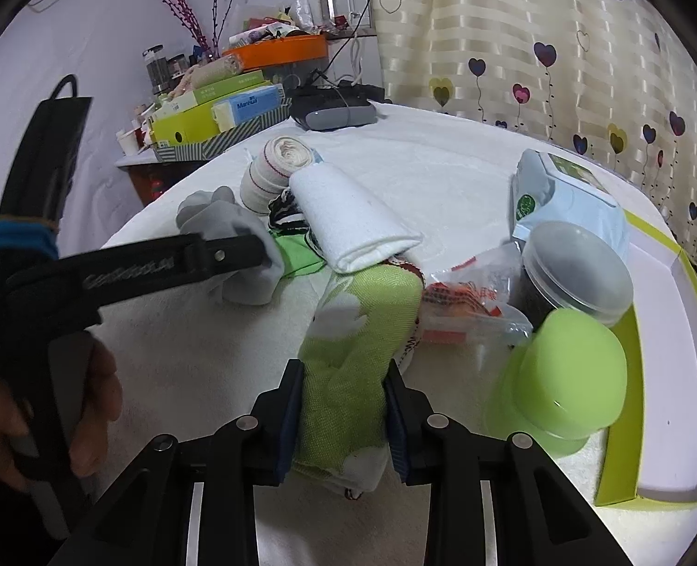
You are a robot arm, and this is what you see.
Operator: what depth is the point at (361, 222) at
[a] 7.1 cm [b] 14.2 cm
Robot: [b]
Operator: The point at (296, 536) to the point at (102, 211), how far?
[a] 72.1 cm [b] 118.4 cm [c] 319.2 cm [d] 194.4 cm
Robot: [b]
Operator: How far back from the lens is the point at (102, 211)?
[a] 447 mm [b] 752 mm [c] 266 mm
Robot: [b]
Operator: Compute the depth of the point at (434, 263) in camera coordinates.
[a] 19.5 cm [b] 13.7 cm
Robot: [a]
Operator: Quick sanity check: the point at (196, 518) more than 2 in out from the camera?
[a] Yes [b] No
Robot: [a]
